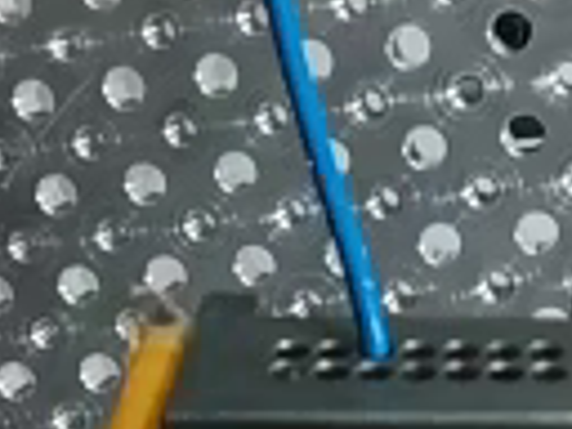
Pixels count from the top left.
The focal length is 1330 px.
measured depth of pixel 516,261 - 271 mm
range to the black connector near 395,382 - 114 mm
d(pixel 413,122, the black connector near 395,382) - 159 mm
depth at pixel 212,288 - 289 mm
